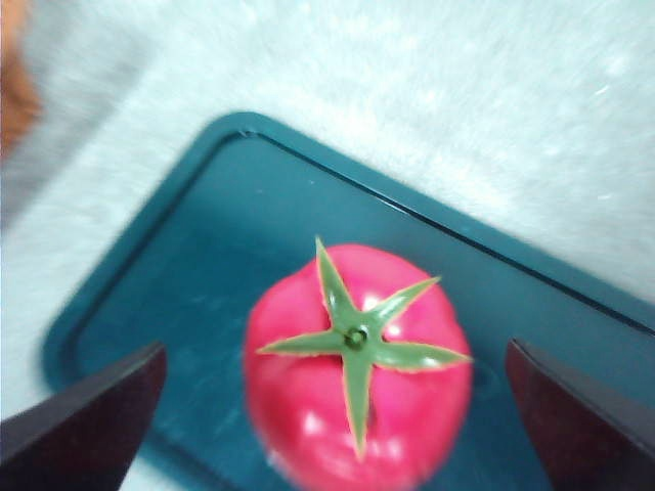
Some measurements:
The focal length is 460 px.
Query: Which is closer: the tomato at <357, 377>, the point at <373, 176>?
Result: The tomato at <357, 377>.
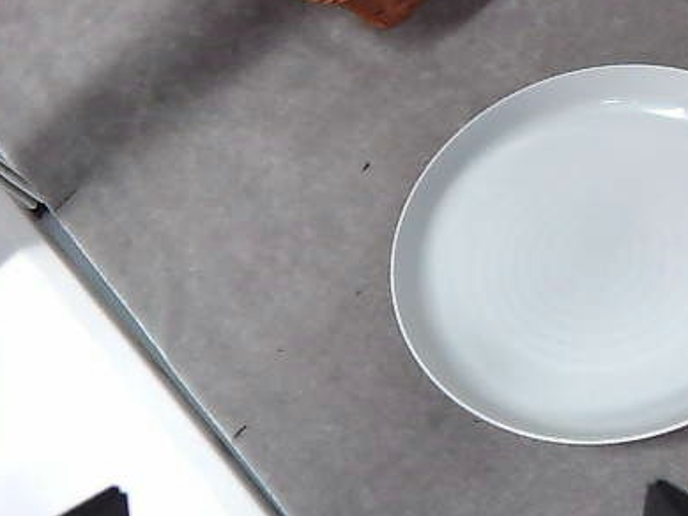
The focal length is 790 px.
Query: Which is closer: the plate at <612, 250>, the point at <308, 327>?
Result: The plate at <612, 250>.
